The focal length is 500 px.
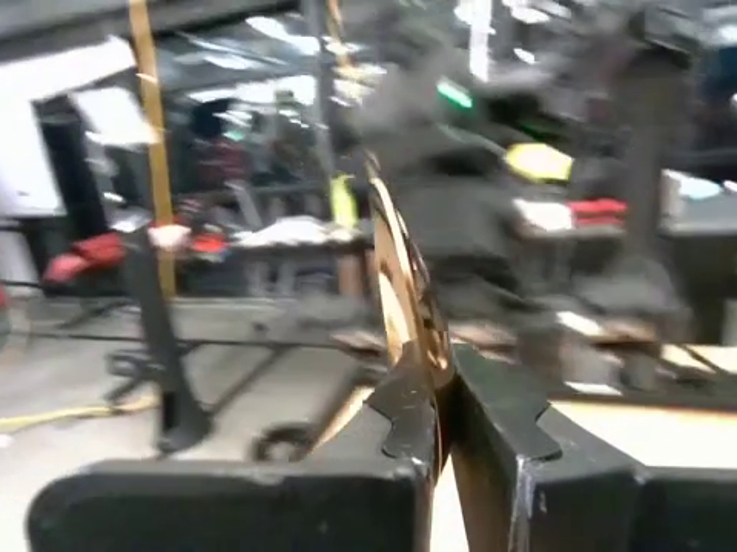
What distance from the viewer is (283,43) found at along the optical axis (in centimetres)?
335.5

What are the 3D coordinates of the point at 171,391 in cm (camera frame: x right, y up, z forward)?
(-84.2, -49.5, 212.4)

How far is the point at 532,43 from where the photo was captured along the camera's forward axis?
90.9cm

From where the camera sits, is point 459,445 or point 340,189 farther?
point 340,189

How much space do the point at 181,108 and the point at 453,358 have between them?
3.89 m

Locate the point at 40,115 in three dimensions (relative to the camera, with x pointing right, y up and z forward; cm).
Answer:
(-220.6, 107.9, 336.9)

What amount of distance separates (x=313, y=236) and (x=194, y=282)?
1956 millimetres

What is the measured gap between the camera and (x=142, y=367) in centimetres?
283.9

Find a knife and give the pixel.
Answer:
(399, 305)

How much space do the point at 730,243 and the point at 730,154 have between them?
2.60 meters

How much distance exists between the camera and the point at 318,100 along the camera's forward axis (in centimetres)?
337.5

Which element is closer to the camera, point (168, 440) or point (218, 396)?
point (168, 440)

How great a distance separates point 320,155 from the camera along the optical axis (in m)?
3.50

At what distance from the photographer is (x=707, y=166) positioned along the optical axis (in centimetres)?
291.3

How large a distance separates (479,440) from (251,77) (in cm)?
373.7

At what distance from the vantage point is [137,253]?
1973 mm

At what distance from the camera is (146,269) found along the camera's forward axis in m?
1.99

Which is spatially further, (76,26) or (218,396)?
(76,26)
